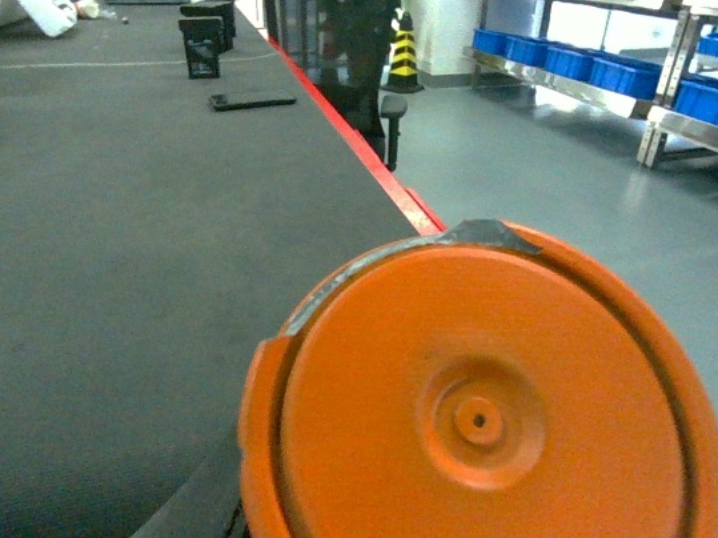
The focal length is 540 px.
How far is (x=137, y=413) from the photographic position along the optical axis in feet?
1.242

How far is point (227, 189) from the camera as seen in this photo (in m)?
0.721

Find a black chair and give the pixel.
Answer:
(339,23)

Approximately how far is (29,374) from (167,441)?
134 millimetres

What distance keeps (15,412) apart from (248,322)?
18.2cm

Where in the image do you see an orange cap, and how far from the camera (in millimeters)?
(485, 416), 73 millimeters

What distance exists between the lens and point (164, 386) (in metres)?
0.400

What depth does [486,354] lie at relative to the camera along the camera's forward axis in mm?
73

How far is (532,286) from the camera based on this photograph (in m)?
0.072

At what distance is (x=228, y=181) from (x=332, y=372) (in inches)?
28.02

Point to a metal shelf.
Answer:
(712, 129)

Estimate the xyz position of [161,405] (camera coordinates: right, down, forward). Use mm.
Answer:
(-142, 99, 385)

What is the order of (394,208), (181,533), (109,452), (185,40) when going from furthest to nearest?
1. (185,40)
2. (394,208)
3. (109,452)
4. (181,533)

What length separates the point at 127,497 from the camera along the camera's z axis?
34.5cm

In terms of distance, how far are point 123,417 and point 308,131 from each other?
679 millimetres

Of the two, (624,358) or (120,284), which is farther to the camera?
(120,284)

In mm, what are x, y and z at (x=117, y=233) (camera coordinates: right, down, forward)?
(-275, -40, 604)

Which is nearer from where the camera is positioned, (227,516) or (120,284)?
(227,516)

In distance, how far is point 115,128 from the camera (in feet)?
3.091

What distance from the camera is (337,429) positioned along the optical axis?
73 millimetres
